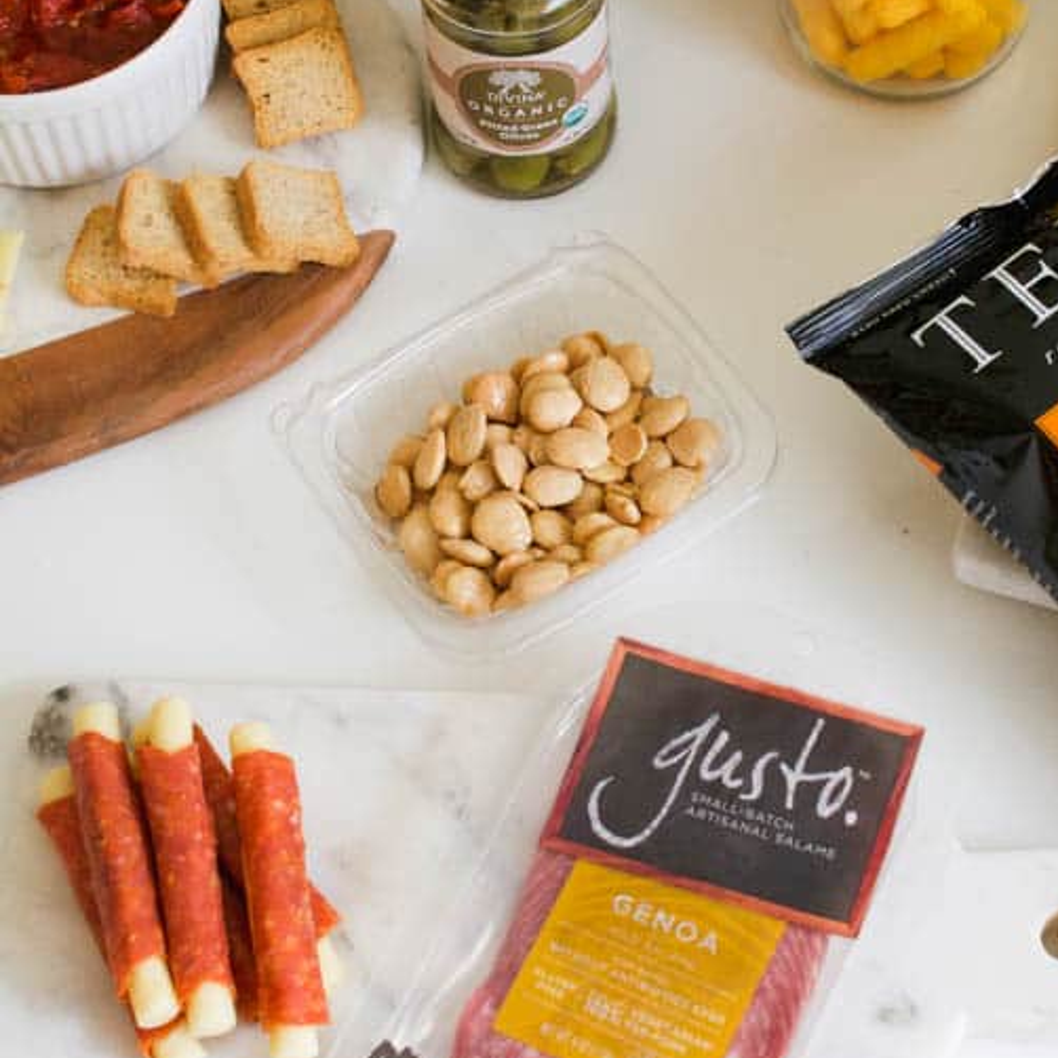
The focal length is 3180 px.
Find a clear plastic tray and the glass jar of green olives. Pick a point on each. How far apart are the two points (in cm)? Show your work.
Clear plastic tray: at (490, 340), depth ~ 112.7 cm
Glass jar of green olives: at (515, 15), depth ~ 108.6 cm
Offset across the image ~ 11.2 cm
Depth offset = 112.7 - 108.6 = 4.1 cm
Distance = sqrt(offset across the image**2 + depth offset**2) = sqrt(11.2**2 + 4.1**2) = 11.9 cm
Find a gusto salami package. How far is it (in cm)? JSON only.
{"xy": [645, 936], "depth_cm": 99.1}
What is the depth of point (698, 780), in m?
1.02
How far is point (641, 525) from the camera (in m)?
1.07
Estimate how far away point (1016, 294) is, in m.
1.05
